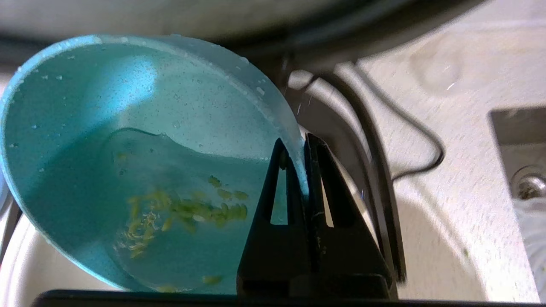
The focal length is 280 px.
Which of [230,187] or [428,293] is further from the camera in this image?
[428,293]

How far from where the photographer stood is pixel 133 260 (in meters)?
0.154

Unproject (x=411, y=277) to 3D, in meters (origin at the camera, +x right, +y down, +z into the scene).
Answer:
(0.161, 0.146, 0.321)

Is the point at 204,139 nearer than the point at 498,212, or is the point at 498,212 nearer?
the point at 204,139

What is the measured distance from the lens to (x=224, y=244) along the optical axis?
16.4 centimetres

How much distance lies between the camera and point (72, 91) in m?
0.124

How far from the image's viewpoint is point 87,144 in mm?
149

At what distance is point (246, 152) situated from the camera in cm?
16.9

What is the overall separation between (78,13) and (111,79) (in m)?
0.195

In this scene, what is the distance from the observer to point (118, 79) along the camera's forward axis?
5.34 inches

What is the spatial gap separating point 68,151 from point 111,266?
66mm

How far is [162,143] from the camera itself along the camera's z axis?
168 mm

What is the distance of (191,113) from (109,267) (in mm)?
95

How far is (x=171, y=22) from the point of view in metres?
0.273

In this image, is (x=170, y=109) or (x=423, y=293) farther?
(x=423, y=293)

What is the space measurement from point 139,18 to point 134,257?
0.228 m

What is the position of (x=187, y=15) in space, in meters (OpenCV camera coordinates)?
(-0.084, -0.133, 0.264)

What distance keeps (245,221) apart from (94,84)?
10.8cm

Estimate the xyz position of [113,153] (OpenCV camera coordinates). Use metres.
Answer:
(-0.093, 0.000, 0.159)

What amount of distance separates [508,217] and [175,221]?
382 mm

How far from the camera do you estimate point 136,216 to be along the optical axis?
6.31 inches
